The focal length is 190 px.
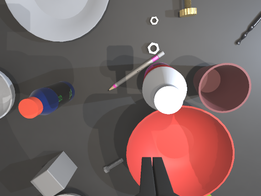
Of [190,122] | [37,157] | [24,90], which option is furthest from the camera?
[37,157]

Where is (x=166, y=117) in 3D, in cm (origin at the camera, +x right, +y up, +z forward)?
(7.2, -3.8, 38.3)

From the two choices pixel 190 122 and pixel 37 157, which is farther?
pixel 37 157

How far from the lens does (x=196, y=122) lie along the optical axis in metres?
0.379

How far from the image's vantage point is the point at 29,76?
40.3 centimetres

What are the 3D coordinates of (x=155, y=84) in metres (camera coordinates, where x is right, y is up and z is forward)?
(0.030, 0.016, 0.226)

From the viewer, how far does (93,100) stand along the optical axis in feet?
1.320

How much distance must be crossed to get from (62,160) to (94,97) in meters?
0.153

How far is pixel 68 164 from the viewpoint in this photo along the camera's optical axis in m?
0.423

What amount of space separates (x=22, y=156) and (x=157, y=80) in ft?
1.275

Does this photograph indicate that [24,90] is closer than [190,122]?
No

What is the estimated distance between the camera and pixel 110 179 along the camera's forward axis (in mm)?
443

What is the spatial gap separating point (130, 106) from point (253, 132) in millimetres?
256

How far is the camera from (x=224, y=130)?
1.087ft

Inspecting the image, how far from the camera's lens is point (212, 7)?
13.42 inches

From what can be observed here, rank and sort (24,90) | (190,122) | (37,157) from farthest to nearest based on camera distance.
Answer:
(37,157), (24,90), (190,122)

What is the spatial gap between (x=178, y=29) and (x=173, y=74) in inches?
6.23

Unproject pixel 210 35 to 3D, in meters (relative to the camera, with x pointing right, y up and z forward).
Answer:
(0.148, 0.116, 0.352)

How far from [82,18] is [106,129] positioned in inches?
8.85

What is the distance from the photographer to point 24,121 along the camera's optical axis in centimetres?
42.8

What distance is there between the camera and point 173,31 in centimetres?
35.7

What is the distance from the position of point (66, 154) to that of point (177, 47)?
329 millimetres
